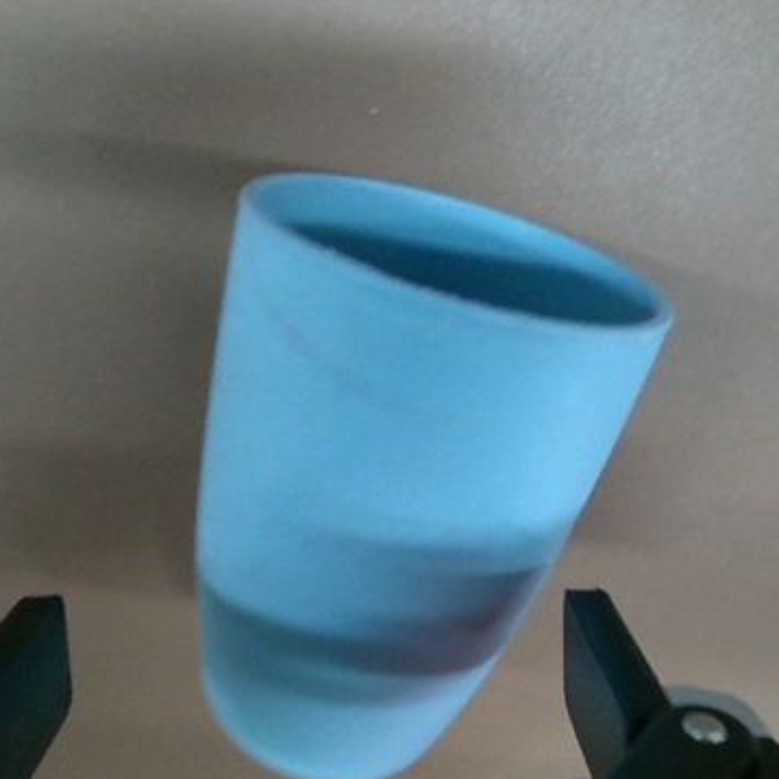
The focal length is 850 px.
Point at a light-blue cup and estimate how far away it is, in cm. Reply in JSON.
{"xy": [434, 364], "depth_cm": 11.7}
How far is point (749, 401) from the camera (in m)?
0.192
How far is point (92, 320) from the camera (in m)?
0.192
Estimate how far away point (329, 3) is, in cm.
17.5
